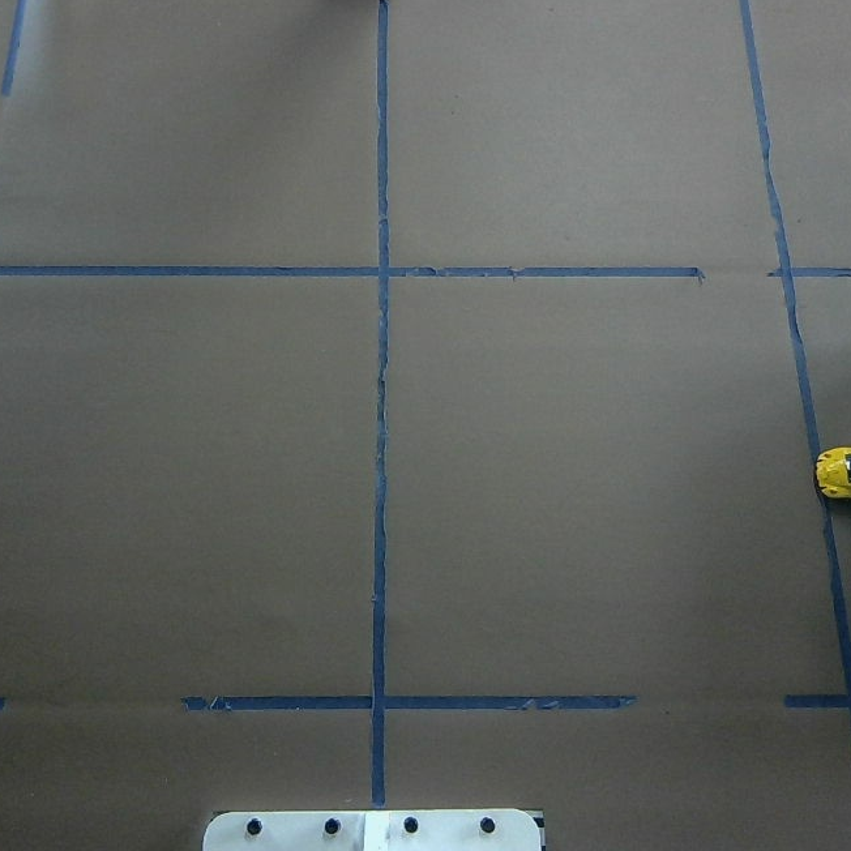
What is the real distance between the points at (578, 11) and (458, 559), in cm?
62.8
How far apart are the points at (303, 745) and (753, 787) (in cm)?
36.6
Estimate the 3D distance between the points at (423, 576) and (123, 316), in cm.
38.2
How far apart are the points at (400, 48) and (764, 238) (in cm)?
43.2
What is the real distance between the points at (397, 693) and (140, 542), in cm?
25.9
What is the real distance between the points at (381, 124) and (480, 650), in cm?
54.1
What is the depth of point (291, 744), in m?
0.746
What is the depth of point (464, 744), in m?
0.743
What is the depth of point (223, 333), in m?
0.877
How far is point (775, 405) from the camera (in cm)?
85.3
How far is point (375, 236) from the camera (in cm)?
91.3
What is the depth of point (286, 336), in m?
0.872
